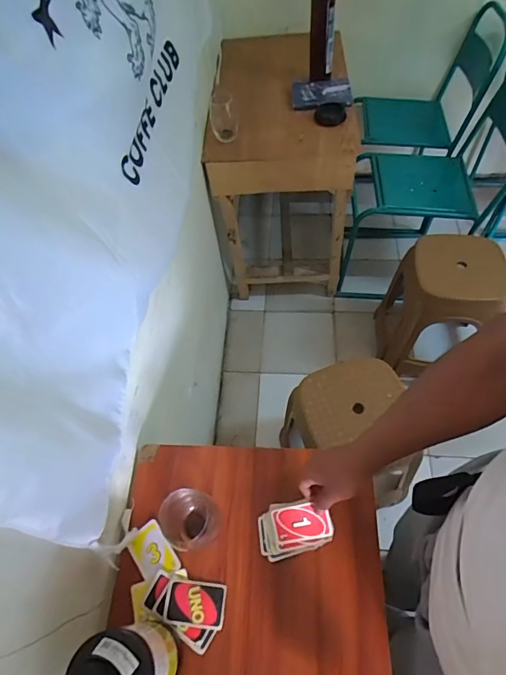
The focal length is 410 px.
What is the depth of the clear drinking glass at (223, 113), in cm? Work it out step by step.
Edge pixels: (218, 90), (227, 143)
Real size ≈ 16.0 cm
Size in the image = √((227 - 218)² + (143 - 90)²) = 54 px
Distance from the camera = focal length · real size / size in the image = 410 · 16.0 / 54 = 121.5 cm
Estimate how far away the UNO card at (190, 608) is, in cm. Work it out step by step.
Edge pixels: (164, 602), (224, 610)
Real size ≈ 9.0 cm
Size in the image = √((224 - 164)² + (610 - 602)²) = 61 px
Distance from the camera = focal length · real size / size in the image = 410 · 9.0 / 61 = 60.5 cm
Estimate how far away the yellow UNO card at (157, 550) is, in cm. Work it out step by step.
Edge pixels: (149, 520), (177, 572)
Real size ≈ 9.2 cm
Size in the image = √((177 - 149)² + (572 - 520)²) = 59 px
Distance from the camera = focal length · real size / size in the image = 410 · 9.2 / 59 = 63.9 cm
